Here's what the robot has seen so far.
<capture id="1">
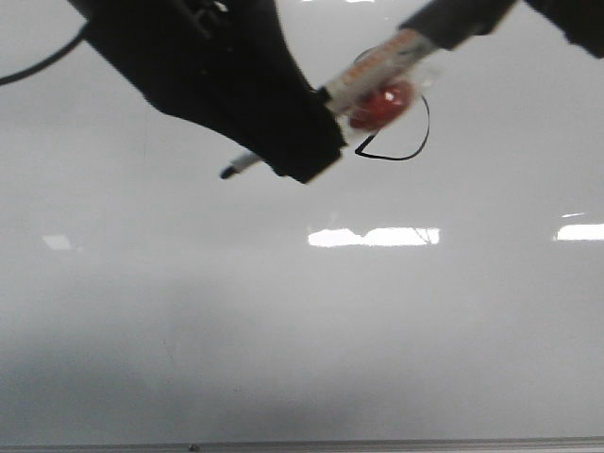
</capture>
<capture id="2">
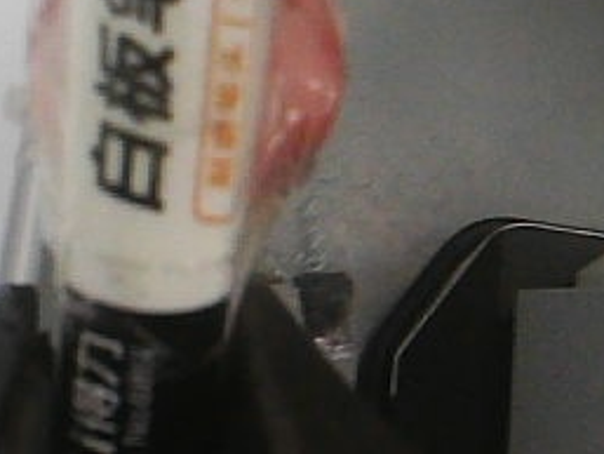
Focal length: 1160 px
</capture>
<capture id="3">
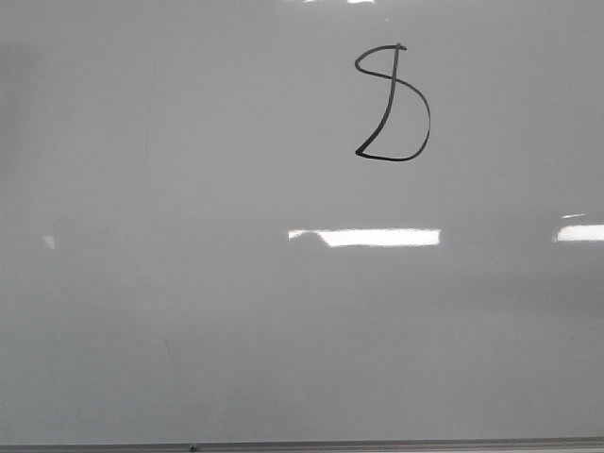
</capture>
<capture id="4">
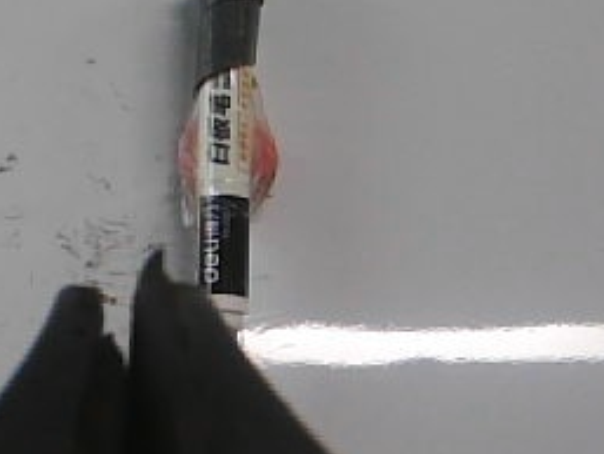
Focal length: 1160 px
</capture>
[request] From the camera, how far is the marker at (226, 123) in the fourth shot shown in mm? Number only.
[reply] 331
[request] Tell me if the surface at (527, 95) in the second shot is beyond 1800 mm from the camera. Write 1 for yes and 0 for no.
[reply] 0
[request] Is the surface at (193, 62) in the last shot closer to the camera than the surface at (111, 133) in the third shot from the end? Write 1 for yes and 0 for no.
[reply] 0
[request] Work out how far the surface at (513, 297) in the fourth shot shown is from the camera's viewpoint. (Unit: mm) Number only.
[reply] 357
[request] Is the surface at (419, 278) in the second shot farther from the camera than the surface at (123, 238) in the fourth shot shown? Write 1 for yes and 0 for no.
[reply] 1
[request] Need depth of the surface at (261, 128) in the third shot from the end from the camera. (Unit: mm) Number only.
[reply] 95
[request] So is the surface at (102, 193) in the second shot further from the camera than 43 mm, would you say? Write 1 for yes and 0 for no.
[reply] 1
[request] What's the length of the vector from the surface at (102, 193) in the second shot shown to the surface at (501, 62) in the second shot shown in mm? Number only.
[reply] 968
